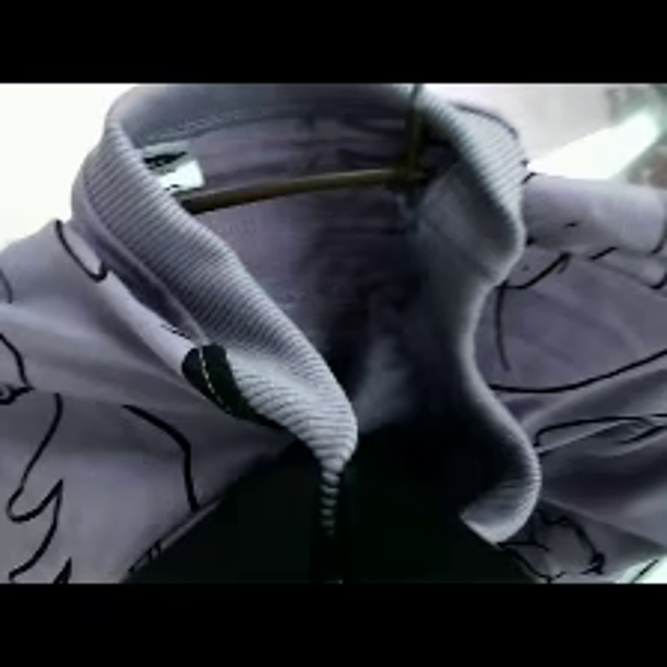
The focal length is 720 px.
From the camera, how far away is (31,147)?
597mm
